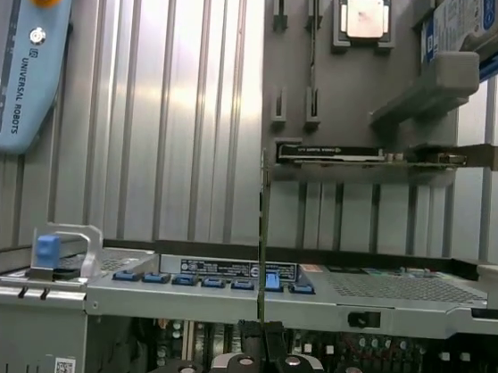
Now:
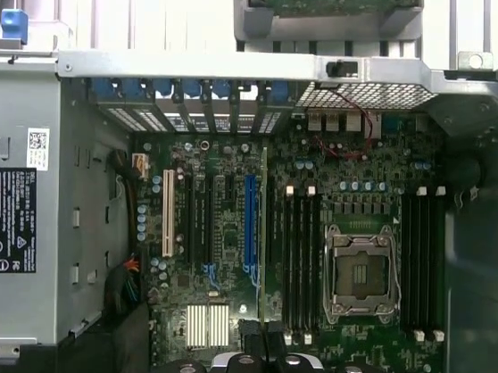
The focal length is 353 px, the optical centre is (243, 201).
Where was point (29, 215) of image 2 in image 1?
out of view
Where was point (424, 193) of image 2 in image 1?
[447, 357]
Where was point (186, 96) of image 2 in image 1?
hidden
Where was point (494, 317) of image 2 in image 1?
out of view
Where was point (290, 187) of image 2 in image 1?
[309, 345]
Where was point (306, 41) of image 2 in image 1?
[333, 182]
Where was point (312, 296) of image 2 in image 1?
out of view
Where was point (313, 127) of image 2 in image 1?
hidden
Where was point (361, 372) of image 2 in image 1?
on the gripper
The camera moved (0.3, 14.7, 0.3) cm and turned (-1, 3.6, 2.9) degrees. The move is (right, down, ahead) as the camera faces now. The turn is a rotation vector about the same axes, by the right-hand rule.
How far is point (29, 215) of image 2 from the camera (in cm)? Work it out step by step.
Same point in image 1: out of view, so can't triangulate
Depth ≈ 21.2 cm
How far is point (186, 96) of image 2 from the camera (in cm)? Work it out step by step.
Same point in image 1: hidden, so can't triangulate
Depth ≈ 25.2 cm
